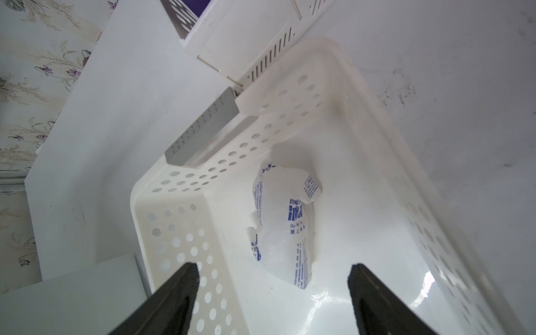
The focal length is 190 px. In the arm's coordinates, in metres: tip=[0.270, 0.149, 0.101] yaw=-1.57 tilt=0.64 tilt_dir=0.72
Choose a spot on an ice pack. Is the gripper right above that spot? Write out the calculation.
Ice pack: at (287, 226)
Where the gripper would land: (309, 229)
Offset right in the picture ≈ -0.014 m
Offset up in the picture ≈ 0.005 m
Picture right, in the arm's axes = (cos(yaw), sin(yaw)) = (cos(-1.57), sin(-1.57)) = (0.001, -1.000)
Picture up, in the arm's axes = (-sin(yaw), cos(yaw)) = (1.000, 0.001)
Move = offset right × picture right + offset up × picture up = -0.014 × (0.001, -1.000) + 0.005 × (1.000, 0.001) = (0.005, 0.014) m
Target = tip + move = (0.270, 0.149) + (0.005, 0.014) = (0.275, 0.163) m
Length of the move = √(0.005² + 0.014²) = 0.015 m
Lined up (within 0.02 m)? 0.015 < 0.02, so yes
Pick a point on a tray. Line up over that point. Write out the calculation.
Tray: at (180, 232)
Where the gripper would land: (309, 229)
Offset right in the picture ≈ -0.130 m
Offset up in the picture ≈ -0.015 m
Picture right, in the arm's axes = (cos(yaw), sin(yaw)) = (cos(-1.57), sin(-1.57)) = (0.001, -1.000)
Picture up, in the arm's axes = (-sin(yaw), cos(yaw)) = (1.000, 0.001)
Move = offset right × picture right + offset up × picture up = -0.130 × (0.001, -1.000) + (-0.015) × (1.000, 0.001) = (-0.015, 0.130) m
Target = tip + move = (0.270, 0.149) + (-0.015, 0.130) = (0.255, 0.279) m
Length of the move = √((-0.015)² + 0.130²) = 0.131 m
Lined up to begin with (within 0.02 m)? 0.131 ≥ 0.02, so no
